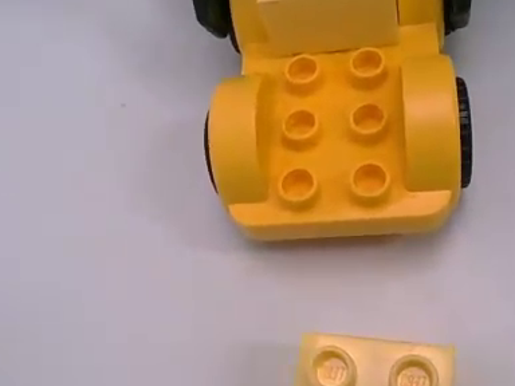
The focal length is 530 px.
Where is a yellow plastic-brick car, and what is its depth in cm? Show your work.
Position in the image: (339, 134)
Edge pixels: (236, 77), (455, 77)
Apparent size = 455 - 236 = 219 px
Actual size ~ 5.2 cm
Distance = focal length * actual size / apparent size = 530 * 5.2 / 219 = 12.6 cm
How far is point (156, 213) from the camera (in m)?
0.148
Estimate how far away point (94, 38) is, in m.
0.176
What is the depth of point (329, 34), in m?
0.129
